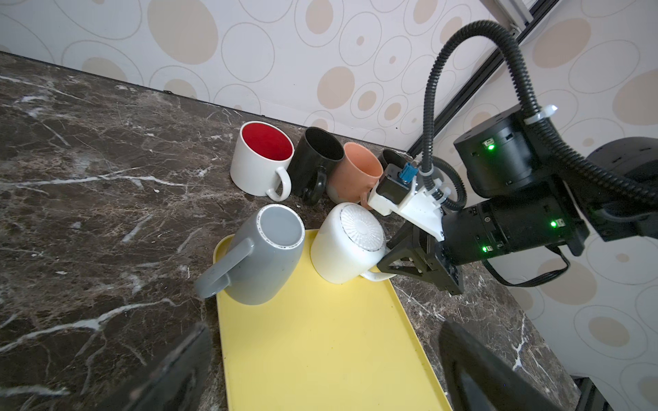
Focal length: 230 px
Looking at this image, is the gripper to the left of the white mug located at (348, 249)? True or false? true
Would the fingertips end up beyond the white mug located at (348, 249) if the gripper moved forward exactly 10 in? True or false? true
In this shot from the gripper camera, is the black mug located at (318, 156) misaligned by more than 1.2 in from the direction the gripper points? True or false? false
